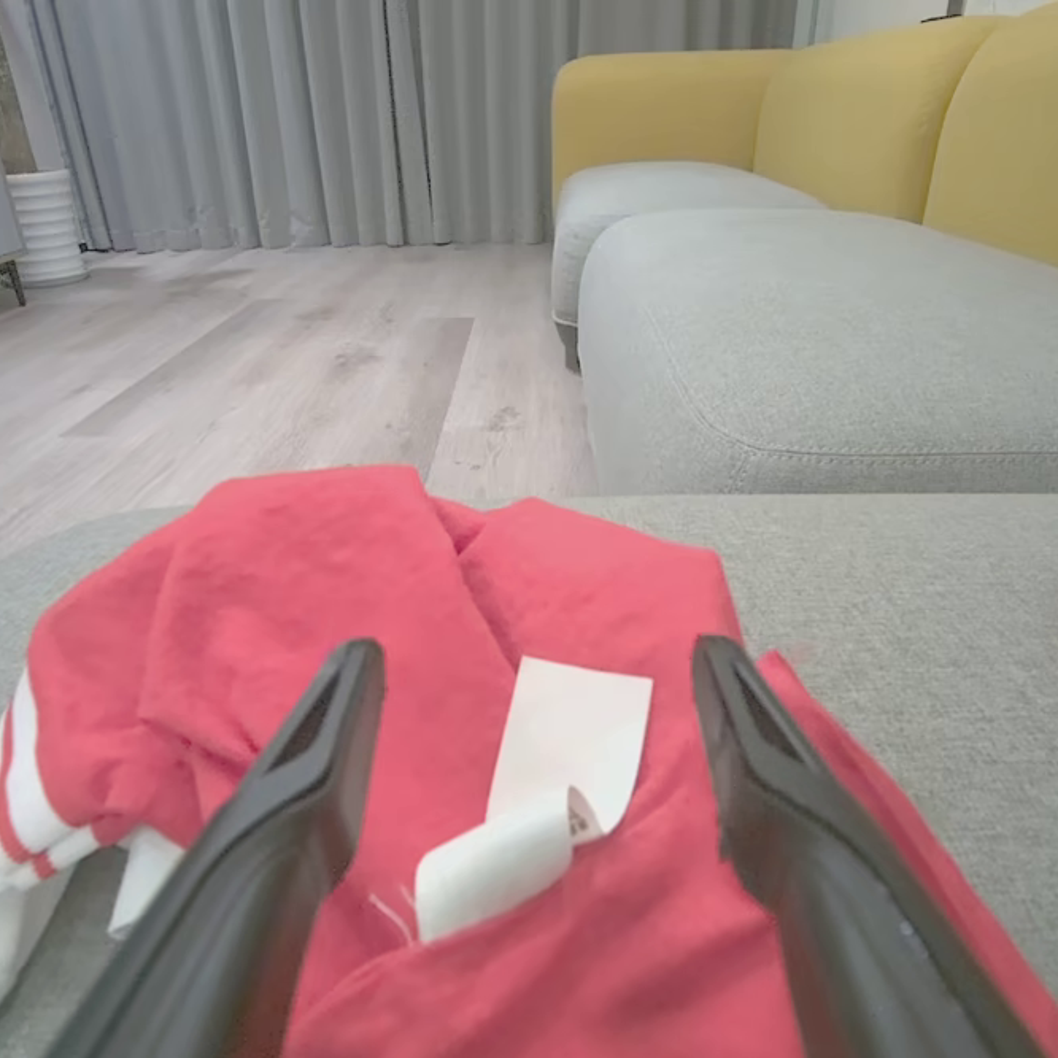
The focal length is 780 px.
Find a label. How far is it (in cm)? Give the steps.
Position in the image: (561, 749)
Edge pixels: (480, 921), (605, 672)
Apparent span = sqrt((605 - 480)**2 + (921 - 672)**2) = 279 px
Real span ~ 4.8 cm
Depth = focal length * real span / apparent span = 780 * 4.8 / 279 = 13.4 cm
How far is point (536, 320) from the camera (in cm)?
213.0
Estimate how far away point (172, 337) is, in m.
2.06
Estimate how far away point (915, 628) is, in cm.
23.8
